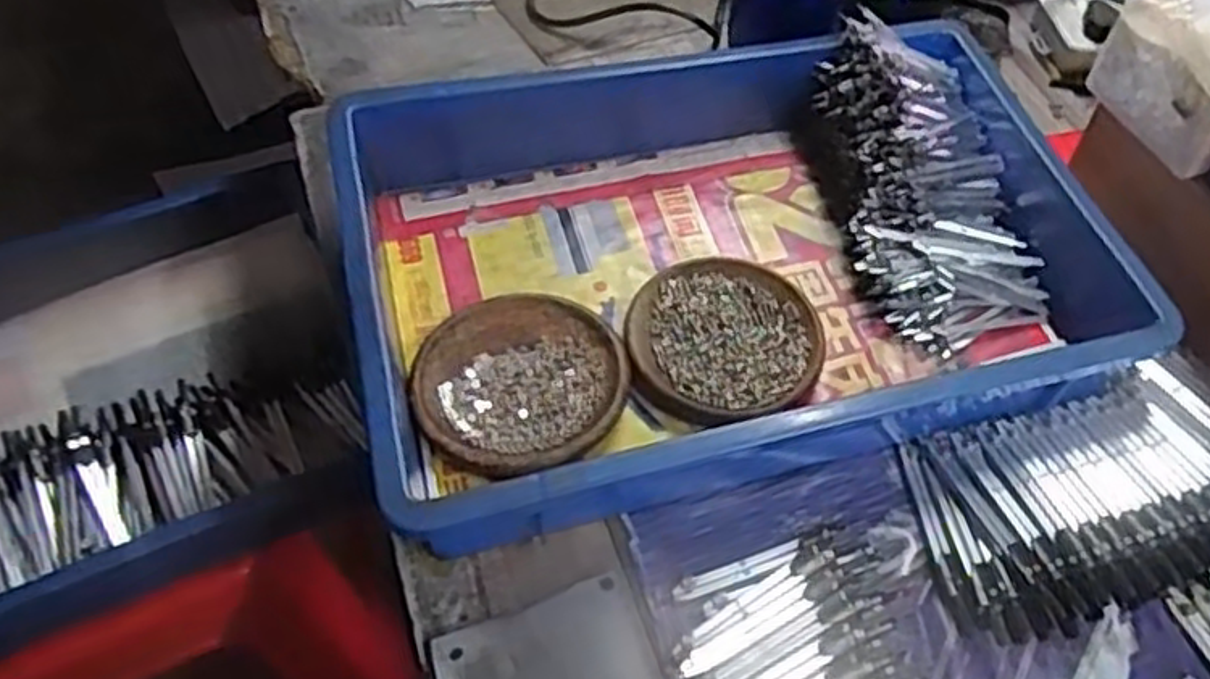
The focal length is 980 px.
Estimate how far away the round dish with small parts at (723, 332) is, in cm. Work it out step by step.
Edge pixels: (623, 339), (825, 339)
True size ≈ 12.2 cm
Size in pixels = 825 − 623 = 202 px
Distance = focal length × true size ÷ size in pixels = 980 × 12.2 ÷ 202 = 59.2 cm
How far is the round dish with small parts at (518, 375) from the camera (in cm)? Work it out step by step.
Edge pixels: (407, 386), (630, 386)
True size ≈ 12.6 cm
Size in pixels = 630 − 407 = 223 px
Distance = focal length × true size ÷ size in pixels = 980 × 12.6 ÷ 223 = 55.4 cm
